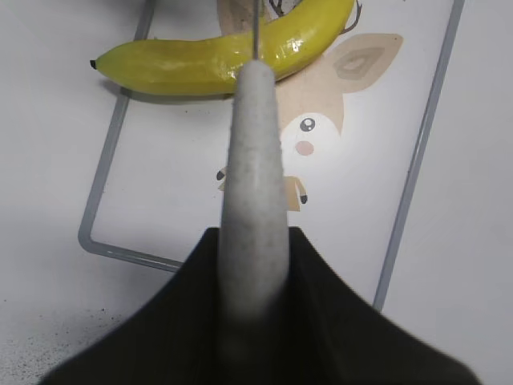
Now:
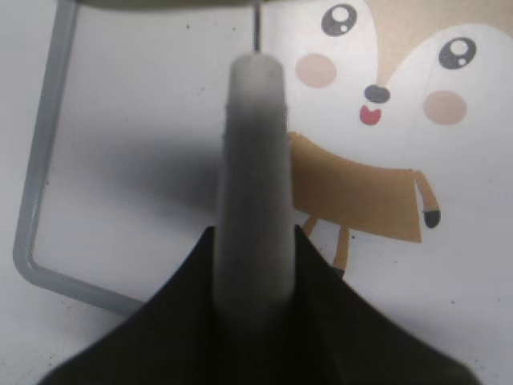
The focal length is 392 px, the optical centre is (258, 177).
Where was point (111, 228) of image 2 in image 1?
[141, 215]
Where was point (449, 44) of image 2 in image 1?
[303, 121]
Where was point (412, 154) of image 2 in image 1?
[293, 169]
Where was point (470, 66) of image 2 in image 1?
[313, 130]
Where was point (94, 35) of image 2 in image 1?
[137, 114]
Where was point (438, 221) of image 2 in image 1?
[306, 200]
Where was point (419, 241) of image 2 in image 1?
[299, 210]
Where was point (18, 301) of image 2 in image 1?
[74, 268]
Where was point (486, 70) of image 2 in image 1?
[320, 132]
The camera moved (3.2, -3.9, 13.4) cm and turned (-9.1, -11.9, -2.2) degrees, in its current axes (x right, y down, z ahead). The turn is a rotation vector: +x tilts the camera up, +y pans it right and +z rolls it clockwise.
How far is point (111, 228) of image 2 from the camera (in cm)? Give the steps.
Match in image 1: (141, 215)
Lens distortion: small
With the camera's turn undone = (141, 215) rotated by (9.1, 11.9, 2.2) degrees = (226, 149)
Disparity in x = 226 - 111 = 115 px
Pixels from centre = 226 - 258 = -32 px
Depth = (focal length * move right - pixels from centre * move ahead) / disparity = (392 * 3.2 - (-32) * 13.4) / 115 = (1254.4 - (-428.8)) / 115 = 1683.2 / 115 = 14.6 cm
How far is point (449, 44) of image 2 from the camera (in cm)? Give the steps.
Match in image 1: (303, 121)
Lens distortion: small
With the camera's turn undone = (303, 121) rotated by (9.1, 11.9, 2.2) degrees = (396, 54)
Disparity in x = 396 - 449 = -53 px
Pixels from centre = 396 - 258 = 138 px
Depth = (focal length * move right - pixels from centre * move ahead) / disparity = (392 * 3.2 - 138 * 13.4) / (-53) = (1254.4 - 1849.2) / (-53) = -594.8 / (-53) = 11.2 cm
